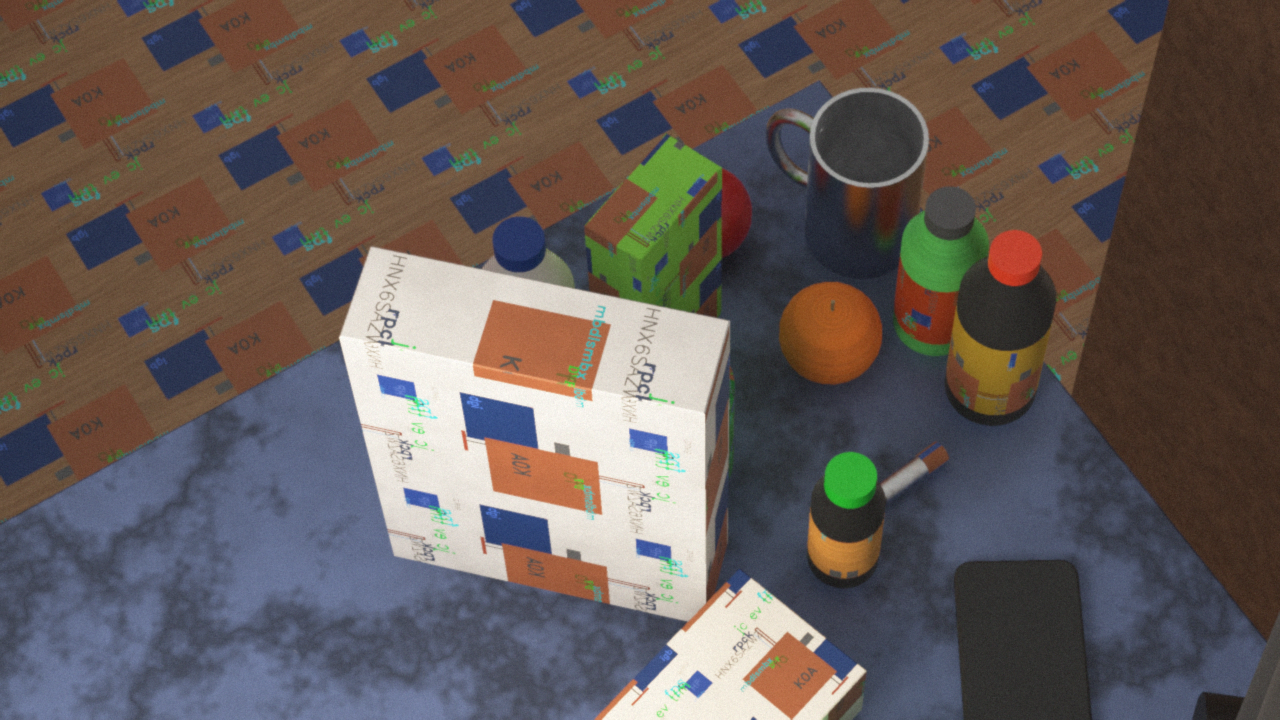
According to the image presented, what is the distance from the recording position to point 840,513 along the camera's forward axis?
1.577 metres

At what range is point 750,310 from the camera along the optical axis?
1749 millimetres

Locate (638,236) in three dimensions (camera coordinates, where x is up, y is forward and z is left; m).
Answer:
(0.071, 1.573, 0.001)

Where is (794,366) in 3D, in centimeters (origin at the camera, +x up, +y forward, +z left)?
(-0.4, 169.8, -9.6)

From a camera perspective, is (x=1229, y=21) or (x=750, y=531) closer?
(x=750, y=531)

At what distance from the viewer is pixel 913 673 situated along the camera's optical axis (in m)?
1.628

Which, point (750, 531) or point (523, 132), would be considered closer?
point (750, 531)

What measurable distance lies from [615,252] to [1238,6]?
2.080 feet

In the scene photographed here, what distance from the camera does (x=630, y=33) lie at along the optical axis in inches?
117.42

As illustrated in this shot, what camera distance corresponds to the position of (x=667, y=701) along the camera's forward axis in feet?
5.107

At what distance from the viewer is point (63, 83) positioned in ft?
9.740

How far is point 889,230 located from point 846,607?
0.242 m

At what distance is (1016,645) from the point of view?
1626mm

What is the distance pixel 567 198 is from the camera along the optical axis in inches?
113.51

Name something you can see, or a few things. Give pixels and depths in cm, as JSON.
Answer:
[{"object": "box", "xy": [661, 233], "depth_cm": 157.4}, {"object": "bottle", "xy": [1000, 332], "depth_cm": 160.3}]

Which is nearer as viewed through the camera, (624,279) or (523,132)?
(624,279)

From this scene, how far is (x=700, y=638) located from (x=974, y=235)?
0.296 metres

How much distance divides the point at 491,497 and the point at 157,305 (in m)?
1.348
